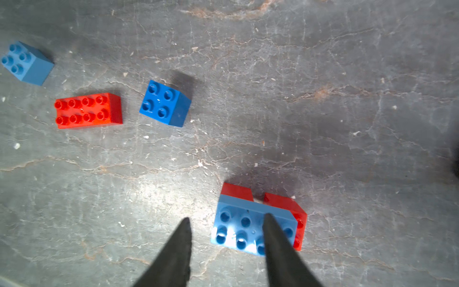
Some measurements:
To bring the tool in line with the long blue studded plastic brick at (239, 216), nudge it right.
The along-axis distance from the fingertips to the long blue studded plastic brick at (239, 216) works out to 2.5 cm.
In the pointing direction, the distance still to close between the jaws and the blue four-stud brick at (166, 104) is 8.8 cm.
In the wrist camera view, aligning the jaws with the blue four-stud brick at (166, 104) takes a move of 5.8 cm left and 4.7 cm up.
